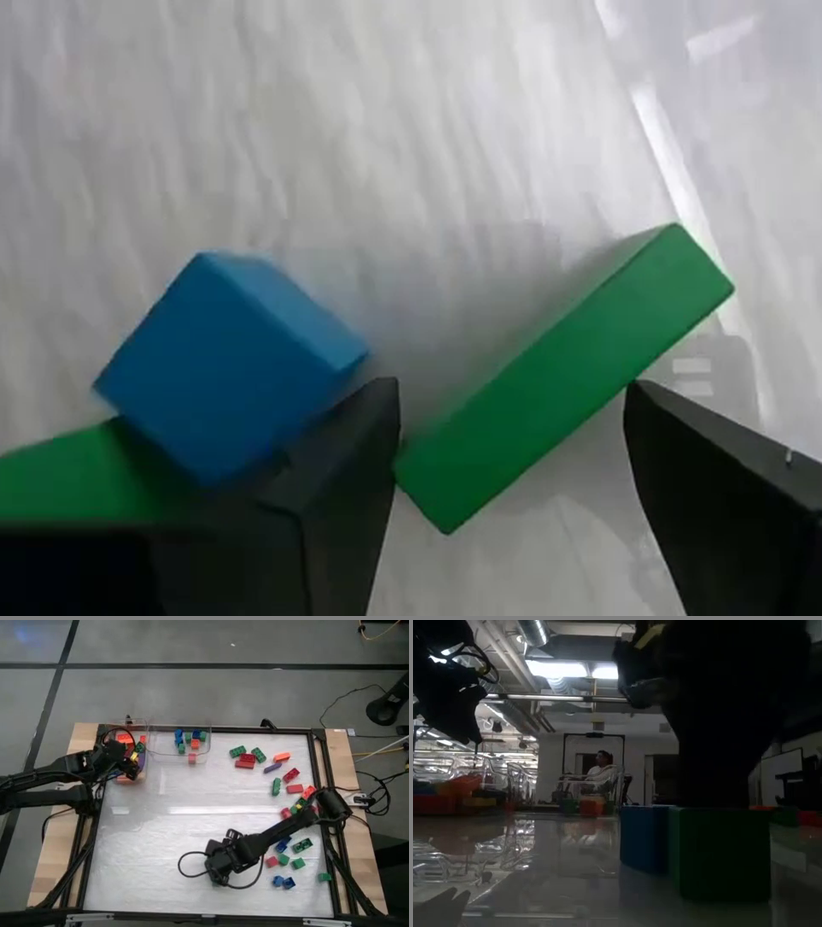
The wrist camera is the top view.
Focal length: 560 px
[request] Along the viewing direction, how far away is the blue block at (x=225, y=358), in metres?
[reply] Roughly 0.09 metres from the viewpoint.
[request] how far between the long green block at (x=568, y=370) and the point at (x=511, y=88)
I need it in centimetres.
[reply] Looks like 6 centimetres.
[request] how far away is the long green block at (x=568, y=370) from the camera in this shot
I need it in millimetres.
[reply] 90 millimetres or so.
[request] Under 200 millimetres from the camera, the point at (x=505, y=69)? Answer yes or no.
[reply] Yes
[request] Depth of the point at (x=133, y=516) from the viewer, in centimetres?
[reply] I'd say 10 centimetres.
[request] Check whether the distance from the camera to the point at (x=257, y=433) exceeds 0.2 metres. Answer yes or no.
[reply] No
